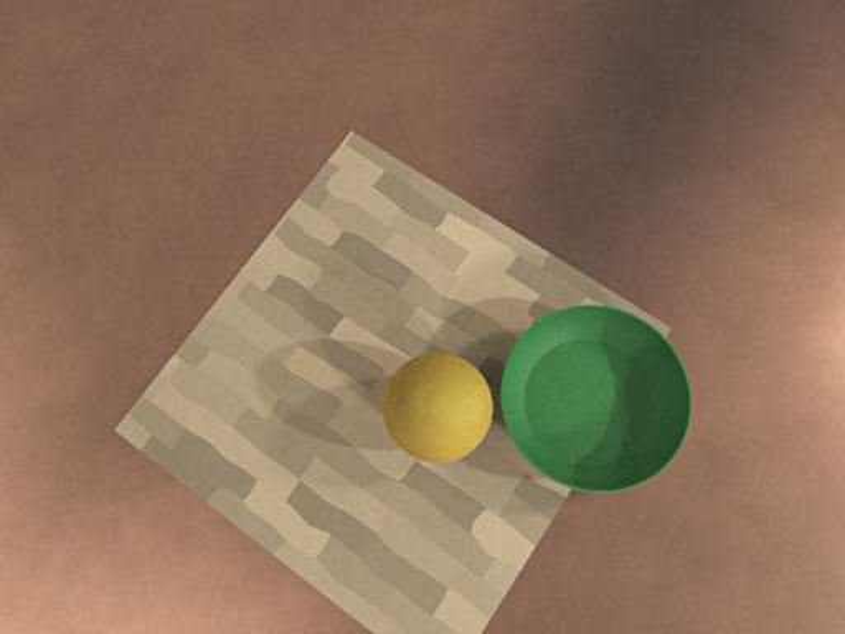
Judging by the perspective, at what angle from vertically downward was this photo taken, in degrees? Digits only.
15
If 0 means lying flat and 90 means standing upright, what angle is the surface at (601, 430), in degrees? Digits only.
0
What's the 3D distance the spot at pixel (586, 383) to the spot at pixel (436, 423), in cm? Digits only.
11.6
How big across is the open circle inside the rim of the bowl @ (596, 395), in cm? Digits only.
11.2
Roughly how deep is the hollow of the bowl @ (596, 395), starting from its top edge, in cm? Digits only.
2.6
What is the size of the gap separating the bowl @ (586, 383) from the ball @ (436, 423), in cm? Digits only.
0.6
